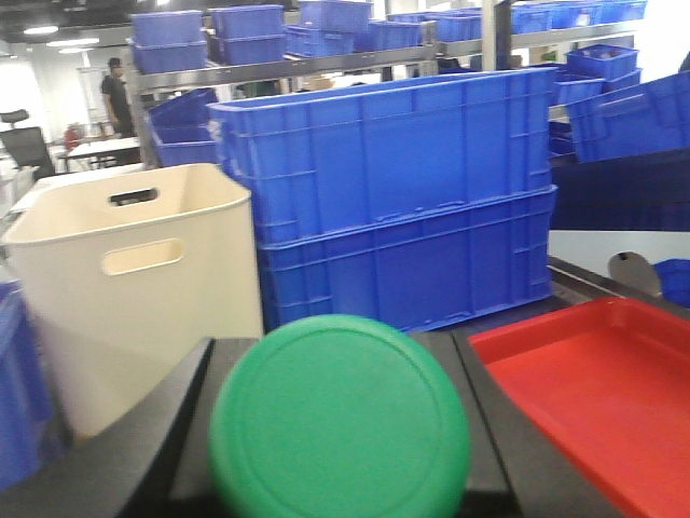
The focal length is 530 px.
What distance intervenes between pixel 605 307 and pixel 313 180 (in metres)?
0.399

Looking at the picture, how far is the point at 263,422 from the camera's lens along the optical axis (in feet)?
0.246

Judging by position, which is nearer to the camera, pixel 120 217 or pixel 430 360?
pixel 430 360

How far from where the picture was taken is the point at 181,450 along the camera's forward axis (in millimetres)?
84

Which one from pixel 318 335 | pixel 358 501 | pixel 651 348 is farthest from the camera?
pixel 651 348

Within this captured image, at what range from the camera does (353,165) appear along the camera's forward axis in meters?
0.626

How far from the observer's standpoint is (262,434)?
73 mm

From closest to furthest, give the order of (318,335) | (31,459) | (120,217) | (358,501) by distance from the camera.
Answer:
(358,501) < (318,335) < (31,459) < (120,217)

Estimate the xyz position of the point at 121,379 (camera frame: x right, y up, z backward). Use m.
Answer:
(-0.218, -0.148, -0.555)

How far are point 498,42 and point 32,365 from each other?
2.816 ft

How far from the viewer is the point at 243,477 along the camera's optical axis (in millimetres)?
69

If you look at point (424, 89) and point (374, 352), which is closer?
point (374, 352)

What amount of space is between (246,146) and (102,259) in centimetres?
19.0

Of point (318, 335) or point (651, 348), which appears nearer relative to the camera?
point (318, 335)

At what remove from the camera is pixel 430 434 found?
7.2 cm

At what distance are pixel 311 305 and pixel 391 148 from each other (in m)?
0.213

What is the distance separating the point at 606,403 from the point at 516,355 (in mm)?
116

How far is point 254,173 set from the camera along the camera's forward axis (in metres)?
0.597

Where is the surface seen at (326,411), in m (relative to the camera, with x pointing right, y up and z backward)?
(-0.001, -0.025, -0.076)

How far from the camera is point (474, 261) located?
71.3cm

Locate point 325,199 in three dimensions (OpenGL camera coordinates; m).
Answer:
(-0.009, 0.043, -0.624)

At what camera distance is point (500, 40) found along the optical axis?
945 mm
